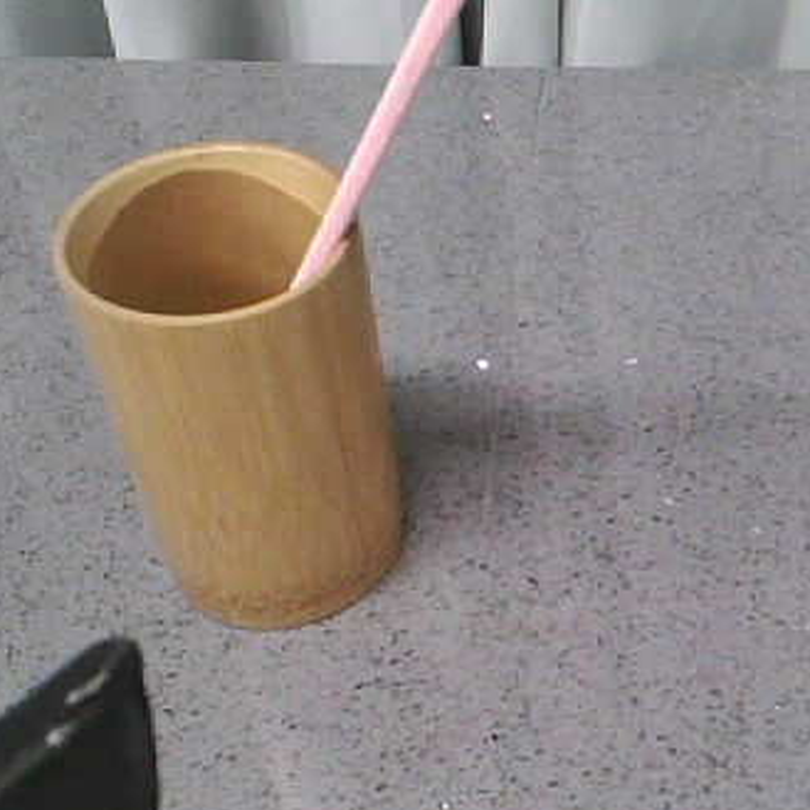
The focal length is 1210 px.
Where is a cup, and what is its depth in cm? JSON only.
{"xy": [245, 386], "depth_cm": 30.8}
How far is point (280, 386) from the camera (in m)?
0.31
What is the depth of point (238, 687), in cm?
36.9
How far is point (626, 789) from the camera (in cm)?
34.3
